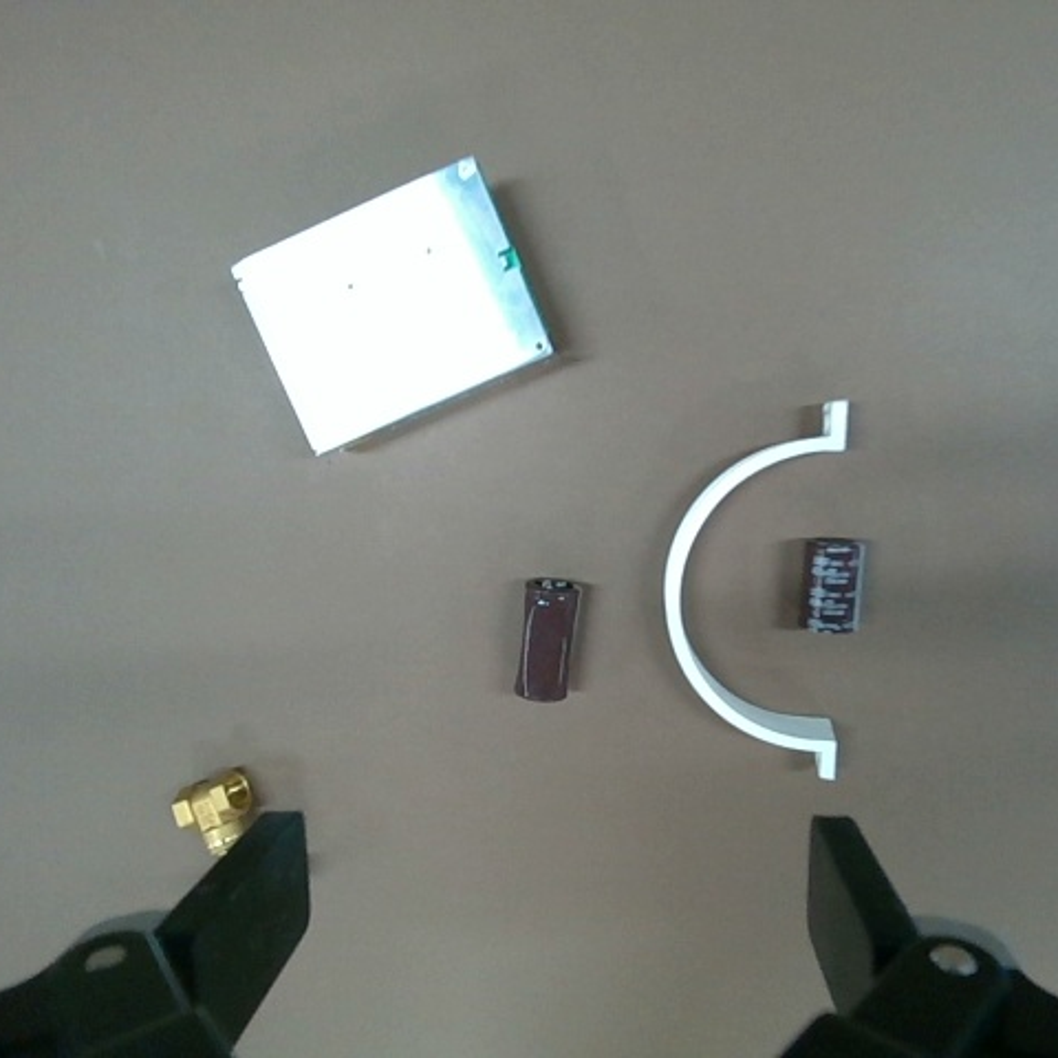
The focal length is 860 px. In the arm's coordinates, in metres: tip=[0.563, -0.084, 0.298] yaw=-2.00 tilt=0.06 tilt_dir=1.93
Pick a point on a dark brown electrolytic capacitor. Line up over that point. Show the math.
Dark brown electrolytic capacitor: pixel (552, 600)
Where the gripper would land: (615, 580)
Gap right in the image ≈ -0.032 m
Gap up in the image ≈ -0.007 m
Image right, in the arm's axes = (cos(yaw), sin(yaw)) = (cos(-2.00), sin(-2.00)) = (-0.416, -0.909)
Image up, in the arm's axes = (-sin(yaw), cos(yaw)) = (0.909, -0.416)
Move = gap right × image right + gap up × image up = -0.032 × (-0.416, -0.909) + (-0.007) × (0.909, -0.416) = (0.007, 0.032) m
New position = tip + move = (0.563, -0.084) + (0.007, 0.032) = (0.570, -0.052) m
Length of the move = √(0.007² + 0.032²) = 0.033 m
Lined up before the move (within 0.02 m)? 0.033 ≥ 0.02, so no
